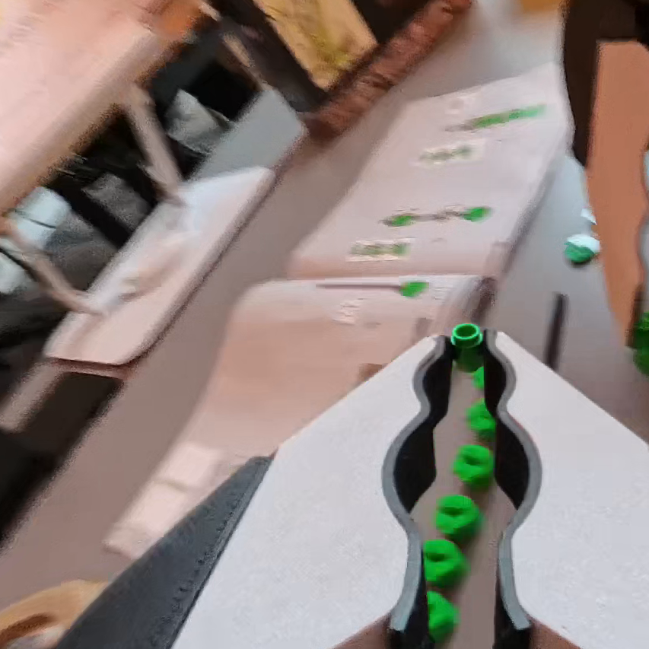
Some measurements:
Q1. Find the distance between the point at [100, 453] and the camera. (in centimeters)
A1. approximately 45.0 centimeters

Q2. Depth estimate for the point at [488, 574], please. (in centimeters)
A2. approximately 20.5 centimeters

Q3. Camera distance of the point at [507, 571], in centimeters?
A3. approximately 7.0 centimeters

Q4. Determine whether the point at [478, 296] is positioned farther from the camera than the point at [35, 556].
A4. no

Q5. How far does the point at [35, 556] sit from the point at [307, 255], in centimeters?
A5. approximately 25.1 centimeters

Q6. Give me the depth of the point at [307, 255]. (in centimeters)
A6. approximately 43.9 centimeters

